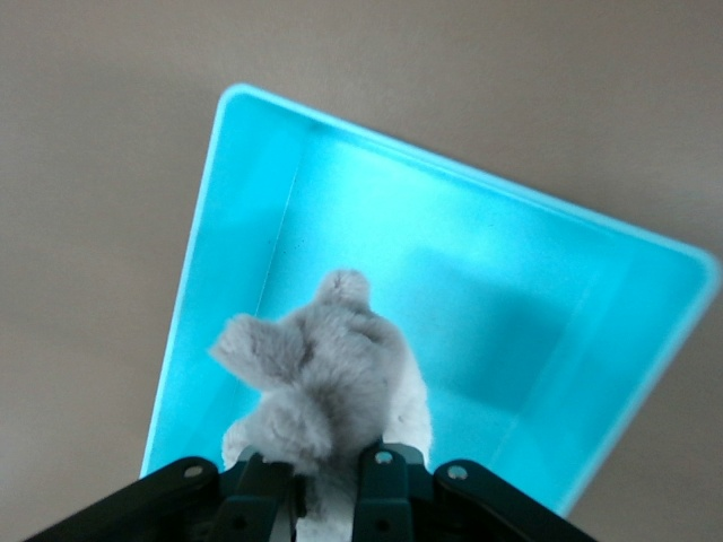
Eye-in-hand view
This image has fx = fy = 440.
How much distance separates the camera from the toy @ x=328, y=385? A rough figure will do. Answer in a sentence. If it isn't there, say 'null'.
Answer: The camera sees the toy @ x=328, y=385 at a depth of 5 inches.
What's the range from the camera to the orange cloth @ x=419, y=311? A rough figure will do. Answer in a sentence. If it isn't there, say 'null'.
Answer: null
